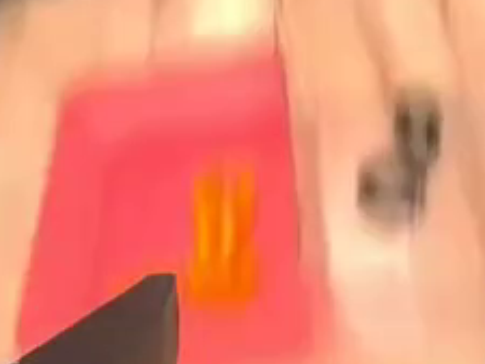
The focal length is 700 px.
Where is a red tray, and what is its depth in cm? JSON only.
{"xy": [162, 128], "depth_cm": 60.4}
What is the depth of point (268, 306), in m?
0.476
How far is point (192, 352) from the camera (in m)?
0.466
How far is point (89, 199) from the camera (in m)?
0.557
